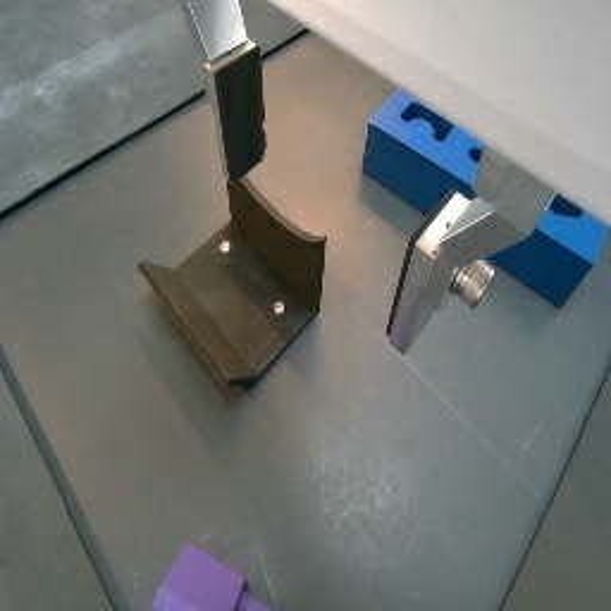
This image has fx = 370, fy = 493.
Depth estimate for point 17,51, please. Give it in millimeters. 389 millimeters
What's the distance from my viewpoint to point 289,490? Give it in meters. 0.275 meters
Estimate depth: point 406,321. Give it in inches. 4.8 inches
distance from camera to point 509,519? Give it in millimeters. 269 millimeters
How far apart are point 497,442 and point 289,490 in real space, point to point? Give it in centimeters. 16.7 centimeters
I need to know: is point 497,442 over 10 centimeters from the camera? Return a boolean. True
